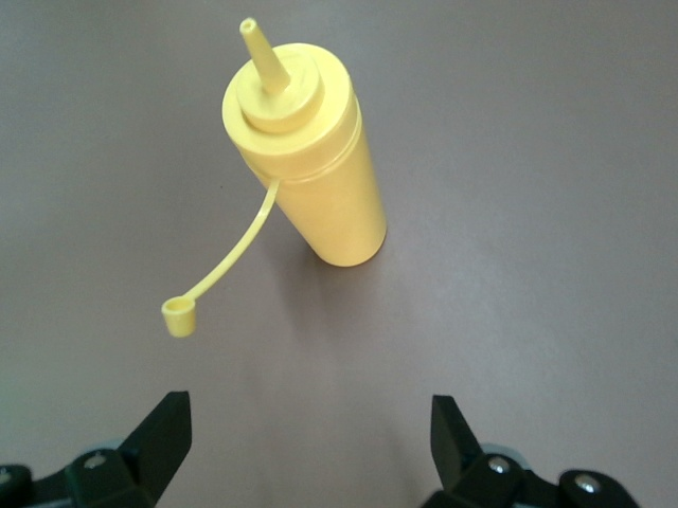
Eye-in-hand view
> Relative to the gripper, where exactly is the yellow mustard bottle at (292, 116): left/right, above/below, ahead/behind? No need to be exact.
Left: 1 centimetre / up: 12 centimetres / forward: 2 centimetres.
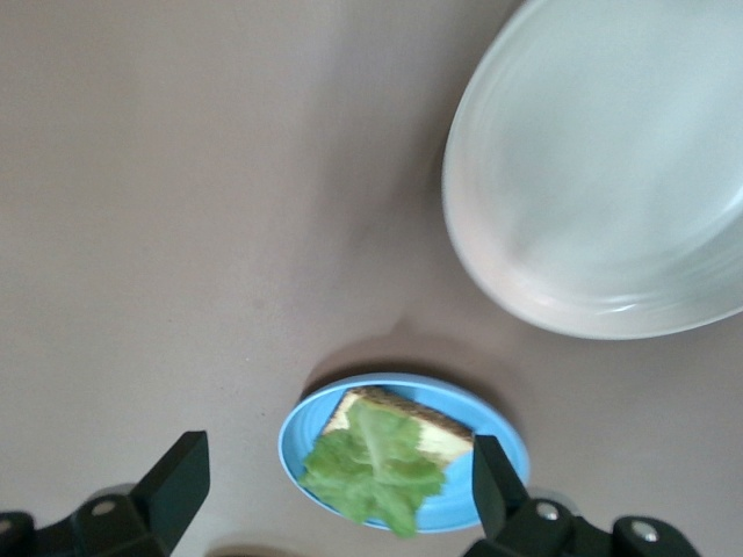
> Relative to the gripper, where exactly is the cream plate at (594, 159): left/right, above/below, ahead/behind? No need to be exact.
Right: 12 centimetres / up: 11 centimetres / forward: 8 centimetres.
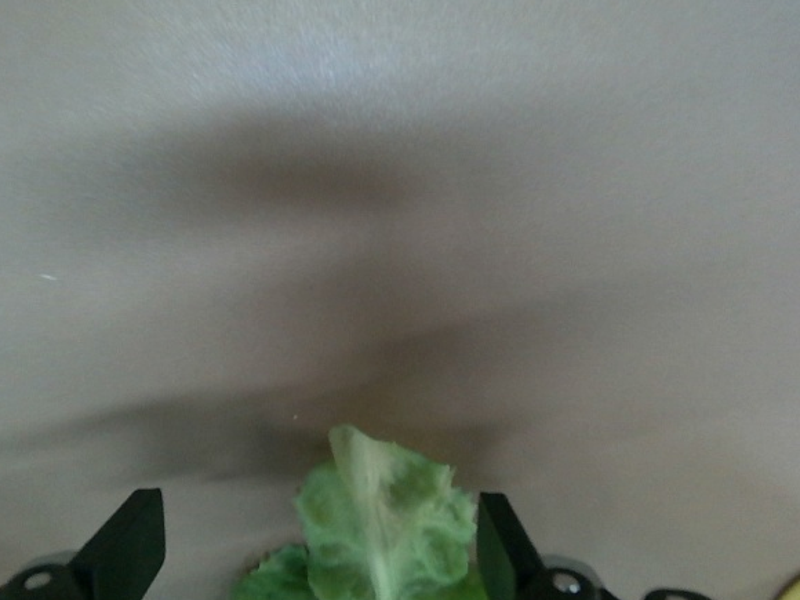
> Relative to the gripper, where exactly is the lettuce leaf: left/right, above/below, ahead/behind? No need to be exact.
Right: 2 centimetres / down: 3 centimetres / forward: 1 centimetre.
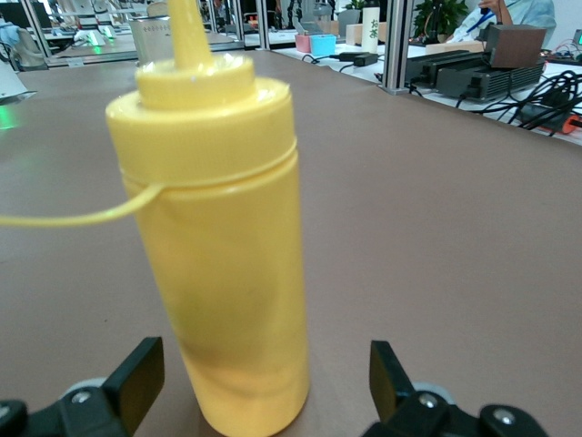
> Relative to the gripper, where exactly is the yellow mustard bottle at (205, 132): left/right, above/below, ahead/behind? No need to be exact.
Left: 1 centimetre / up: 9 centimetres / back: 6 centimetres.
